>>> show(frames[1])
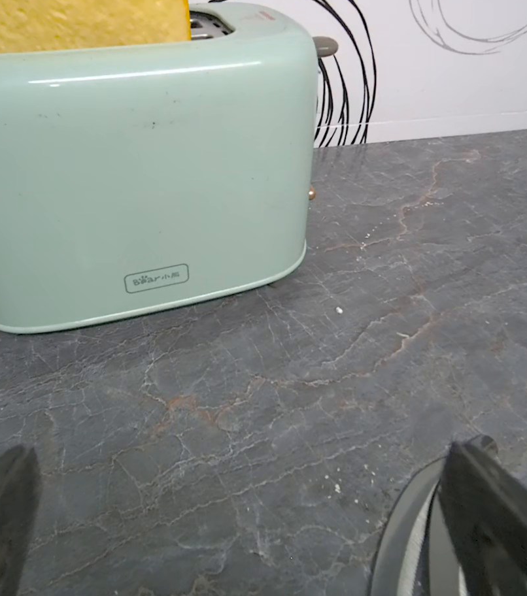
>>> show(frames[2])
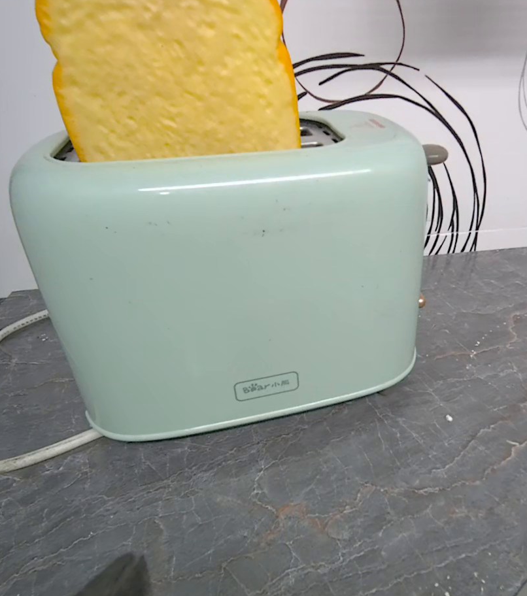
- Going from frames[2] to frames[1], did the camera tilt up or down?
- Down
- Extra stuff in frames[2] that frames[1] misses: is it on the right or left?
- Left
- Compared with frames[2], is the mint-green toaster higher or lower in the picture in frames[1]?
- Higher
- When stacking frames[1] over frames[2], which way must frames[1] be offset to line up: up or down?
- Down
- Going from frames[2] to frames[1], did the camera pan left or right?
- Right
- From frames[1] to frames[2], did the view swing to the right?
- No
